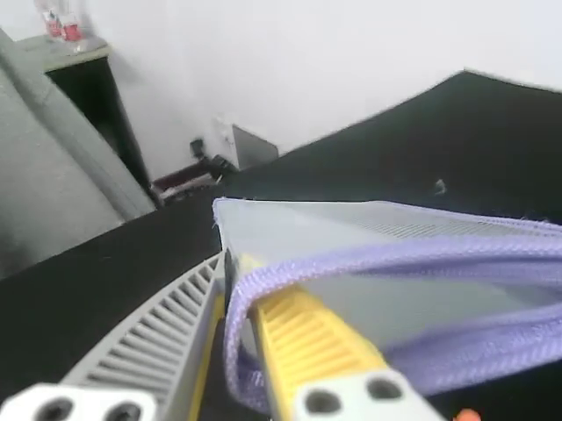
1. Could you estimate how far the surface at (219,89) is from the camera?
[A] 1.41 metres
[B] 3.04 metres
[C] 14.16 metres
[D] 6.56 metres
A
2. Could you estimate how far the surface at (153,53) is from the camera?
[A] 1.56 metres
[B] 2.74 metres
A
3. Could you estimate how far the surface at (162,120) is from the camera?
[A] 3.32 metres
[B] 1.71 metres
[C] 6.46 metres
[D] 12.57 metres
B
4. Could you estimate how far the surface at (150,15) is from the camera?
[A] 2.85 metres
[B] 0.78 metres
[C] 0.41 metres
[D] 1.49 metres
D
